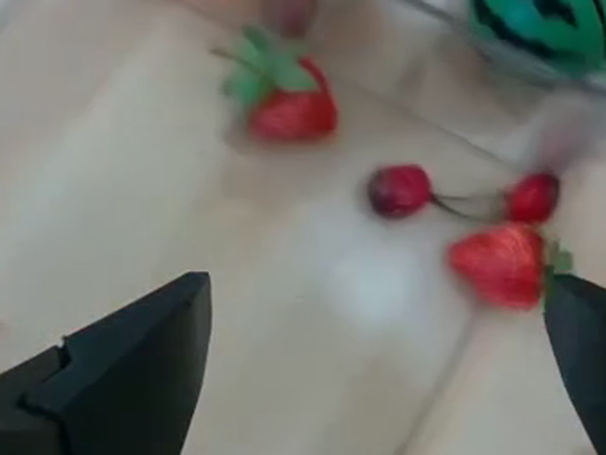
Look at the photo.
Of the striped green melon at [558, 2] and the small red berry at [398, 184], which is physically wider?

The striped green melon.

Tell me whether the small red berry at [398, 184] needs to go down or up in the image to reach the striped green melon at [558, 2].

Up.

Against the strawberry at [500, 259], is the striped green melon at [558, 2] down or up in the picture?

Up.

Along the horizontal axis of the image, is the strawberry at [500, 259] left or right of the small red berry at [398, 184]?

Right.

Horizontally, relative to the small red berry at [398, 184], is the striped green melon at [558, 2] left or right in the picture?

Right.

